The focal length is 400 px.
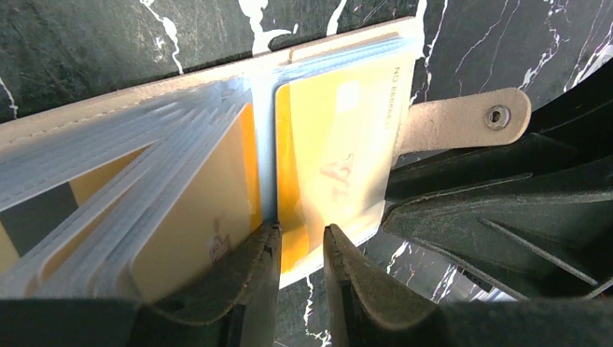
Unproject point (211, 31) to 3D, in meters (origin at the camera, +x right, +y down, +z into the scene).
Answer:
(-0.023, -0.035, 0.099)

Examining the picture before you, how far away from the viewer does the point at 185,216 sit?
0.118m

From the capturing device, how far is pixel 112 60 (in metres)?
0.087

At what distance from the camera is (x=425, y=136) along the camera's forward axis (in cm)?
16.3

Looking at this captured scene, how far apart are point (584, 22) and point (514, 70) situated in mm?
79

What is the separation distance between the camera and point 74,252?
101 mm

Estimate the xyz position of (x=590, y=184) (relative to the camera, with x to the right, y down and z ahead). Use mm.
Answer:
(93, 4, 131)

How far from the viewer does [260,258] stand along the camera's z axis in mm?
102

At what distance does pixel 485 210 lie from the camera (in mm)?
148

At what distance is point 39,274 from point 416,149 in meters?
0.135

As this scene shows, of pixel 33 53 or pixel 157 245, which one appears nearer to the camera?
pixel 33 53

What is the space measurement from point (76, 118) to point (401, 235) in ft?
0.399

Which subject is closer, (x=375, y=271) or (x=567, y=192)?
(x=375, y=271)

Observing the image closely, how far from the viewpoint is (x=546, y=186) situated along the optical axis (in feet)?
0.456

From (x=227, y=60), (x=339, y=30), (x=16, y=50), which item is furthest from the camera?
(x=339, y=30)

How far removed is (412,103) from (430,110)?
0.014m

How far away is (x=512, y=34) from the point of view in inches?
7.94

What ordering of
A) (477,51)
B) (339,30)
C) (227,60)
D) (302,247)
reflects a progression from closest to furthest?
(227,60), (339,30), (302,247), (477,51)

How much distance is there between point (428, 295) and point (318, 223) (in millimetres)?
224

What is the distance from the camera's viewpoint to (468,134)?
0.504 feet

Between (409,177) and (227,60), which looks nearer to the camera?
(227,60)

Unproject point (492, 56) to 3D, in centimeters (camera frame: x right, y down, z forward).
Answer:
(9.1, -5.8, 19.8)

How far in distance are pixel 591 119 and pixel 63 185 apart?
177 mm
